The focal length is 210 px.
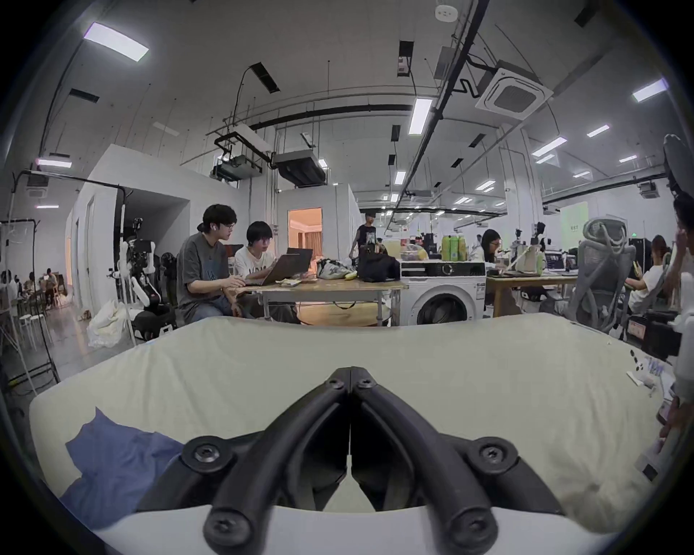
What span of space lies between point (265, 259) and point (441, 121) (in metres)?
6.755

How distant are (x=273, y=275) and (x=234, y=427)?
869 mm

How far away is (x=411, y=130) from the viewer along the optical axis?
3343mm

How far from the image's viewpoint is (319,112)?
9.977 ft

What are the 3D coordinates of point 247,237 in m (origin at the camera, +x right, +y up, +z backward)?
(-0.834, 0.337, -1.576)

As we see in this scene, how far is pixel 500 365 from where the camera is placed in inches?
18.11

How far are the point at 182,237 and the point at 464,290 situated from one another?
532.6 centimetres

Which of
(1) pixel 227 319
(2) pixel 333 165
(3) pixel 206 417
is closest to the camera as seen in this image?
(3) pixel 206 417

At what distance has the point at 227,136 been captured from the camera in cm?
325.3

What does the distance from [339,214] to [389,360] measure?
5906mm

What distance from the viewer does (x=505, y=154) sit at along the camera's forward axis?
14.680ft

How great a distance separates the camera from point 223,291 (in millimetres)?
1299

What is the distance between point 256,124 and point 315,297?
4177 millimetres

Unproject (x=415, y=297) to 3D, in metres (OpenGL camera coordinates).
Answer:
(0.414, -0.121, -1.206)

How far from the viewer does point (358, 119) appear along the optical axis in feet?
16.643

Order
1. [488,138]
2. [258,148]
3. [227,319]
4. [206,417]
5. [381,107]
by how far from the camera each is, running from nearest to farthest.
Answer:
[206,417] < [227,319] < [381,107] < [258,148] < [488,138]

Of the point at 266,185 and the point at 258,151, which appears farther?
the point at 266,185

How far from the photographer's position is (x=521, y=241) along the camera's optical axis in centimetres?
434.5

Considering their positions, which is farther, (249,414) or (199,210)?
(199,210)

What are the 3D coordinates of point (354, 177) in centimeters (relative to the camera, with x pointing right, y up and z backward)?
(29.3, 402.1, -760.7)

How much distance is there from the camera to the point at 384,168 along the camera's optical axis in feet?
24.643

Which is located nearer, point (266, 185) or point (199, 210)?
point (199, 210)

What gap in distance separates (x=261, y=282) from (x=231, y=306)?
0.408 m
